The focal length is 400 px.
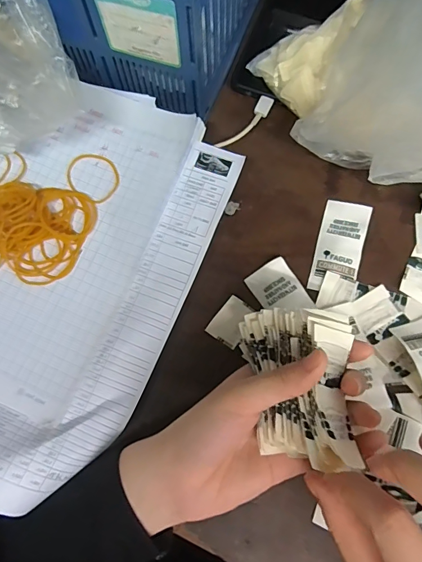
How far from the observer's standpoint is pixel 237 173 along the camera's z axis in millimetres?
316

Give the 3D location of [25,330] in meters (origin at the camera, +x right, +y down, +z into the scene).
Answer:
(-0.134, 0.036, 0.284)

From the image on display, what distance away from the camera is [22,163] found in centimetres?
31.4

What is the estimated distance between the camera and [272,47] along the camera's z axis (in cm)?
35.4

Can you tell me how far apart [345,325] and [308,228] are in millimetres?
105

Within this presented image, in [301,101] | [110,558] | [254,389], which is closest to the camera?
[254,389]

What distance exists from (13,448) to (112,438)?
0.063 meters

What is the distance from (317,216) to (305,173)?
1.60 inches

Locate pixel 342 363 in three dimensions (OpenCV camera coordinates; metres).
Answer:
(0.080, 0.050, 0.250)

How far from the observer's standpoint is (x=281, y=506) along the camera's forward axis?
0.275 m

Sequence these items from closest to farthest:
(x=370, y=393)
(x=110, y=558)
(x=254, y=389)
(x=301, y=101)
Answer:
1. (x=254, y=389)
2. (x=110, y=558)
3. (x=370, y=393)
4. (x=301, y=101)

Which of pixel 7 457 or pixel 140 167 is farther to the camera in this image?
pixel 140 167

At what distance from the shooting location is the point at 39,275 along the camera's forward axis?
295 mm

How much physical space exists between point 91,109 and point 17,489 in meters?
0.284

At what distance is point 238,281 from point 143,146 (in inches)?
5.17

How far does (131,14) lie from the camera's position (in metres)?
0.271

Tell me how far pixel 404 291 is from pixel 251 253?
11.8cm

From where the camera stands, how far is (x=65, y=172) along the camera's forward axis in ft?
1.036

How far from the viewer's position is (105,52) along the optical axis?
0.313 meters

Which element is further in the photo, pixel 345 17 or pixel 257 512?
pixel 345 17

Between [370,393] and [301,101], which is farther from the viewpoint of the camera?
[301,101]

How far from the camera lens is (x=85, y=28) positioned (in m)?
0.294

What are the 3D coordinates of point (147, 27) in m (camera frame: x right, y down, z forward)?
(-0.044, -0.175, 0.277)
